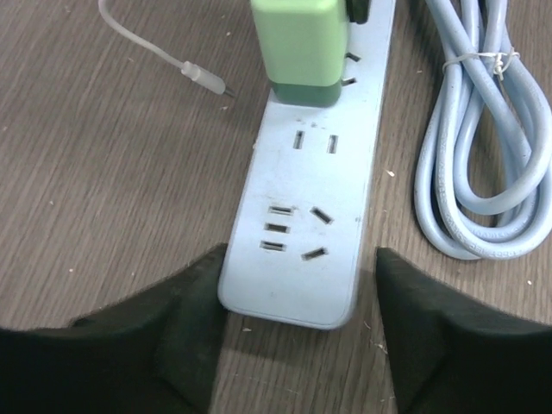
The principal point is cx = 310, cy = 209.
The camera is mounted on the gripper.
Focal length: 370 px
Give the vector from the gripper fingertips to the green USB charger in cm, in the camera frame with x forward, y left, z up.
-4.2, 0.0, 7.1
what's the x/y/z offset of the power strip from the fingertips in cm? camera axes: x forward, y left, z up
-3.0, 0.5, -0.6
